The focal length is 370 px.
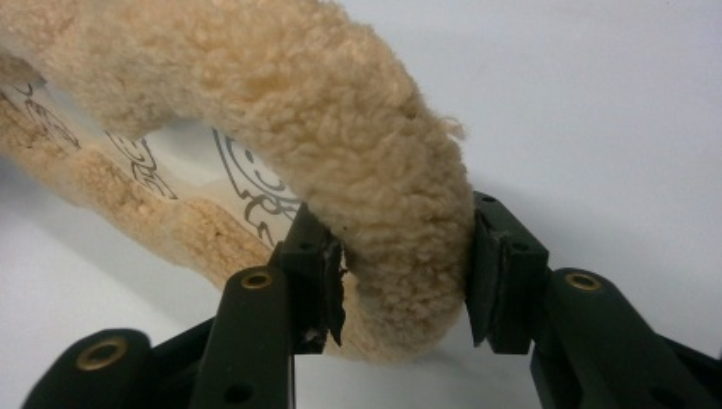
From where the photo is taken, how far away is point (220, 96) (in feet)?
0.247

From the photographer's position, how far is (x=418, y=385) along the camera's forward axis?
142 mm

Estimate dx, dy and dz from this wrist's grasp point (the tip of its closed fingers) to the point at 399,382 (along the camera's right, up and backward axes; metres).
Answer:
(0.006, -0.063, -0.032)

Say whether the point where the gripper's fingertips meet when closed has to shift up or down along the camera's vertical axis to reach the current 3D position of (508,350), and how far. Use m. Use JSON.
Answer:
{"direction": "down", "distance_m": 0.025}

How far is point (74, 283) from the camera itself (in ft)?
0.660

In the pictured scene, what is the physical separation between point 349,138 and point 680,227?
159mm

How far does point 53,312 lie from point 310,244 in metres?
0.196

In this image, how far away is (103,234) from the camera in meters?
0.217

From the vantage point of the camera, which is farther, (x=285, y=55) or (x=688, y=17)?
(x=688, y=17)

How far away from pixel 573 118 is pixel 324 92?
171 mm

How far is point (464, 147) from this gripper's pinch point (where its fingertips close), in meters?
0.103

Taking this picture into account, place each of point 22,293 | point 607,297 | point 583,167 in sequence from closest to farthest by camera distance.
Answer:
point 607,297 < point 583,167 < point 22,293

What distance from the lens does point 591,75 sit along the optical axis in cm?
20.6

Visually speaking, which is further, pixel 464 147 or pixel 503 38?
pixel 503 38

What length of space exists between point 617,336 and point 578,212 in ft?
0.407

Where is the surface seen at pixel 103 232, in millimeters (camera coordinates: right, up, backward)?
(-152, -17, -217)

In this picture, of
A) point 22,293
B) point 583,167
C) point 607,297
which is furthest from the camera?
point 22,293

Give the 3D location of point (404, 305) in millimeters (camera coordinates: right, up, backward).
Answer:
(11, -24, -89)

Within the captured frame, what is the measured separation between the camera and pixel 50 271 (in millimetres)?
210

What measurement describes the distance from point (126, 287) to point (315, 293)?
165 mm

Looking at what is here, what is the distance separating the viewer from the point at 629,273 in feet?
0.486

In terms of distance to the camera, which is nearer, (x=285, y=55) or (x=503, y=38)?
(x=285, y=55)

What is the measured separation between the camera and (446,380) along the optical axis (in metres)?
0.141

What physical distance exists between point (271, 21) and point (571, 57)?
0.209 metres

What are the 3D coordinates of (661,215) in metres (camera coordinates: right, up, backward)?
(0.129, -0.005, -0.158)

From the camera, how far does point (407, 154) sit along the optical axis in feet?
0.248

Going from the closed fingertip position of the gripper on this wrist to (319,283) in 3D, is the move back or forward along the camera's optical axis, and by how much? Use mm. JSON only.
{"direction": "back", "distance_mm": 36}
